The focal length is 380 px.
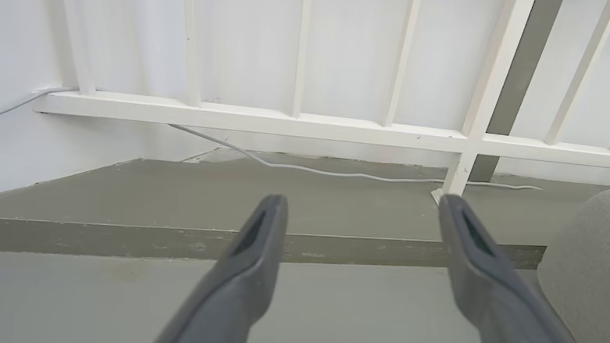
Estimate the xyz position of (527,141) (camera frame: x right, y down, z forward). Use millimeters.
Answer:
(503, -70, 818)

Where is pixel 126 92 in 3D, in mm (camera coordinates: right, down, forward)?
(-362, -160, 823)

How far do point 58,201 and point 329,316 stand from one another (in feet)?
1.778

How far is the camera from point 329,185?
90.6cm

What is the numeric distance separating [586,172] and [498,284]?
1285 mm

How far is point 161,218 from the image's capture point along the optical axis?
739 mm

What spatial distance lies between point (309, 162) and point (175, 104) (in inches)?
14.69

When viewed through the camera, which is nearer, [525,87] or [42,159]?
[42,159]

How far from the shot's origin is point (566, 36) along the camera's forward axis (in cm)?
86.7

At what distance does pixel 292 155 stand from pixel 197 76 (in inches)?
14.42

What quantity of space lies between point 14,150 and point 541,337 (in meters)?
0.879

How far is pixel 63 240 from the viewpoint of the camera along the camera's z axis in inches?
28.37

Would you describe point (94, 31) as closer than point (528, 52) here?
Yes

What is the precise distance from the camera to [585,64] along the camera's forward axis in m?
0.727

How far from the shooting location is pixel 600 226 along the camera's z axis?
1.704 ft

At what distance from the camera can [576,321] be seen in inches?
20.76

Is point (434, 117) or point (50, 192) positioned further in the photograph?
point (434, 117)

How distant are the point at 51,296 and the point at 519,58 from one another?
3.540 feet

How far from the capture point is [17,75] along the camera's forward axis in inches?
26.79

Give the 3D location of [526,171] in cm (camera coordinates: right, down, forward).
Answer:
(65.3, -0.1, 106.3)

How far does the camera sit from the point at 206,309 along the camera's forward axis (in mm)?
79
